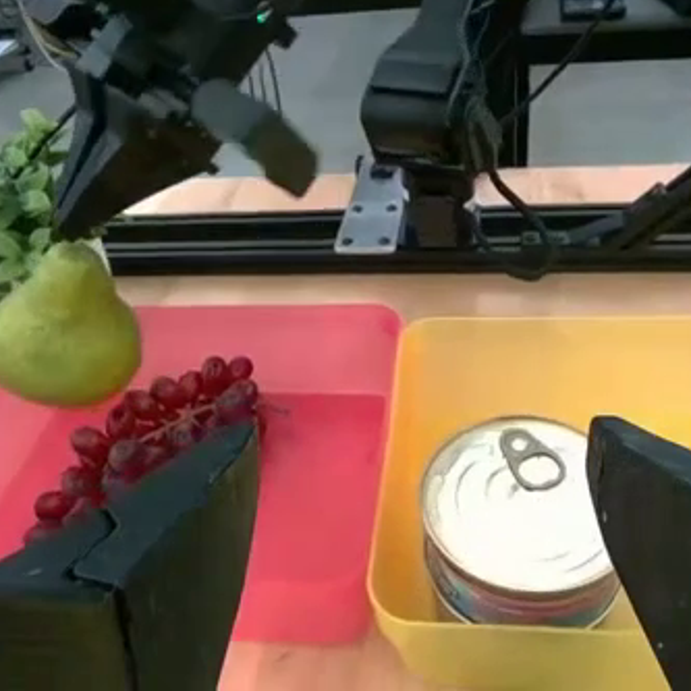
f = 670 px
How much is the width of the pear? Measure in inches. Round it. Tell me briefly.
Answer: 3 in wide.
Which is the more faraway one, the pear or the tin can? Answer in a sentence.
Answer: I think the pear.
How distant is the pear at <59, 330> from the tin can at <519, 569>? Measure in inches. Round it. Answer in a sentence.
Answer: The distance is about 10 in.
